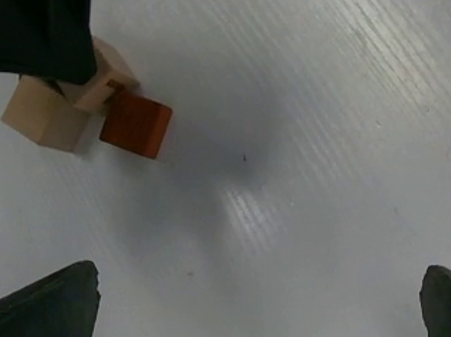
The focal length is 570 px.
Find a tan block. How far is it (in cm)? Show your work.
Location: (38, 113)
Endpoints: (14, 96), (78, 136)
Apparent size = sqrt((78 - 14)^2 + (136 - 96)^2) = 75 px
Physical size ≈ 3.9 cm
Depth = focal length * physical size / apparent size = 570 * 3.9 / 75 = 29.6 cm
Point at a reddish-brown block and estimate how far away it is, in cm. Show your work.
Location: (137, 123)
Endpoints: (107, 113), (165, 134)
Apparent size = sqrt((165 - 107)^2 + (134 - 113)^2) = 62 px
Physical size ≈ 3.3 cm
Depth = focal length * physical size / apparent size = 570 * 3.3 / 62 = 30.3 cm
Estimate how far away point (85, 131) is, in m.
0.326
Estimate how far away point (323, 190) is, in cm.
28.6
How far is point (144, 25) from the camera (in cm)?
31.9
